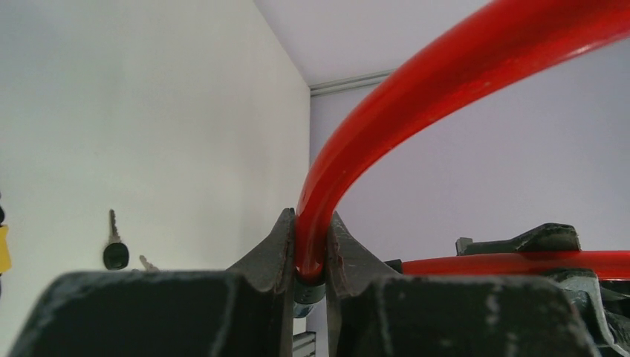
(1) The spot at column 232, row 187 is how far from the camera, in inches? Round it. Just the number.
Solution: 22
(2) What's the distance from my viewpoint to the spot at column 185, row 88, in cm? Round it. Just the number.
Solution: 46
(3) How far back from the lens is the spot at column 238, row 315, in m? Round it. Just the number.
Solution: 0.04
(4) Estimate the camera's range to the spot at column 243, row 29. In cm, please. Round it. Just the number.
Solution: 64
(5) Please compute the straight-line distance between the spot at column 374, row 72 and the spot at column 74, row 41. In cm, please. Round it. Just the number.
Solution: 79
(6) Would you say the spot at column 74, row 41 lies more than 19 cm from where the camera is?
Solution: yep
